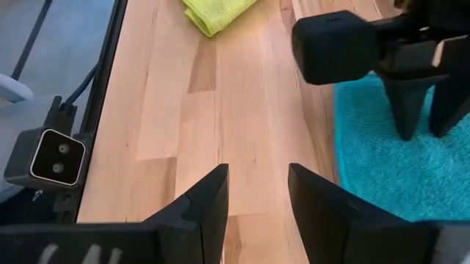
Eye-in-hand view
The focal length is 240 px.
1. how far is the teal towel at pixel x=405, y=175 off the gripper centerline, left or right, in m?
0.122 m to the right.
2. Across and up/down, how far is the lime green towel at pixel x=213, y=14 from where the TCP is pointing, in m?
0.037 m to the left / 0.088 m up.
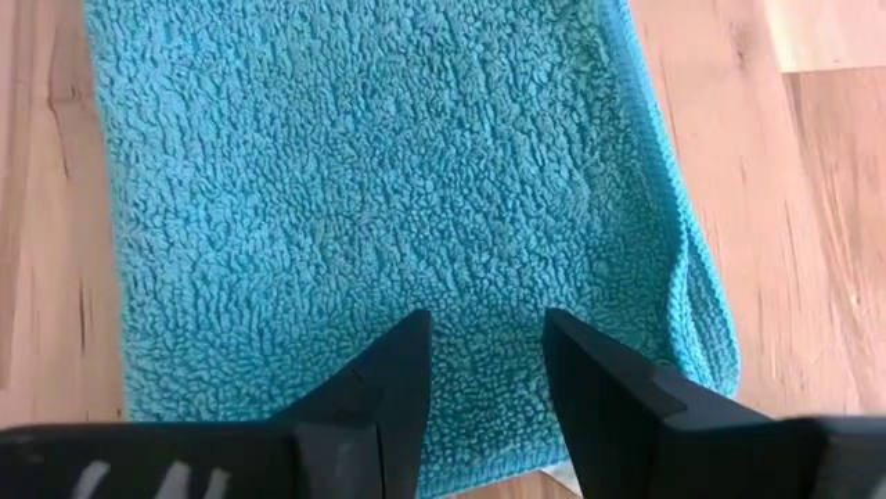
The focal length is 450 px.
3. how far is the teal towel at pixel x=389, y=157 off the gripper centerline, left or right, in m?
0.026 m to the left.
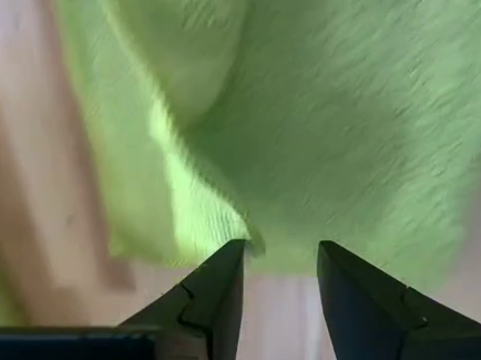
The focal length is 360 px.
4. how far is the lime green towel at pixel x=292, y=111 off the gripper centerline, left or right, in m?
0.003 m to the right.
